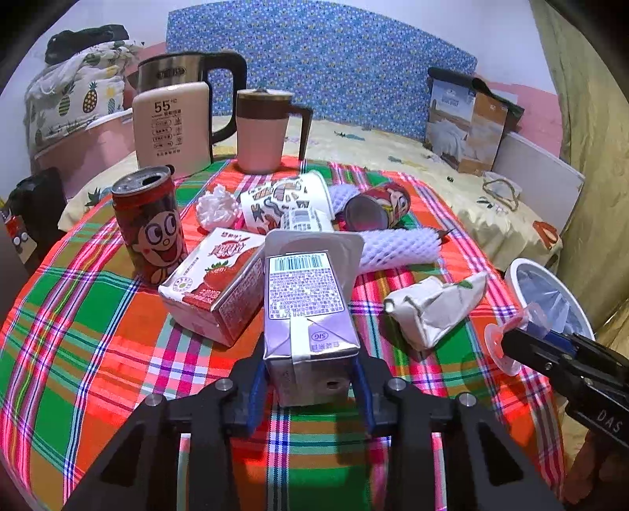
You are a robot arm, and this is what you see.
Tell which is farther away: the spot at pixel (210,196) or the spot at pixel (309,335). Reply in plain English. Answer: The spot at pixel (210,196) lies farther out.
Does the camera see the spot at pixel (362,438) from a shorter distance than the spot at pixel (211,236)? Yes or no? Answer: Yes.
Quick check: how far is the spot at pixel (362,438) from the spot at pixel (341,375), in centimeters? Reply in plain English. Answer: 5.5 centimeters or so.
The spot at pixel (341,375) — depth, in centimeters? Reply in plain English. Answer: Approximately 9.6 centimeters.
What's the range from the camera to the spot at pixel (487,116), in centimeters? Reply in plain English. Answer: 80.7 centimeters from the camera.
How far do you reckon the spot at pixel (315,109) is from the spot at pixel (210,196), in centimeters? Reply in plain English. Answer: 131.5 centimeters or so.
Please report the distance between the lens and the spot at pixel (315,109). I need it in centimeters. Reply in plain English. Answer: I'd say 117.4 centimeters.
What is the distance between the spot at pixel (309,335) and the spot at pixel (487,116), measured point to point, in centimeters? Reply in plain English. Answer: They're about 144.6 centimeters apart.
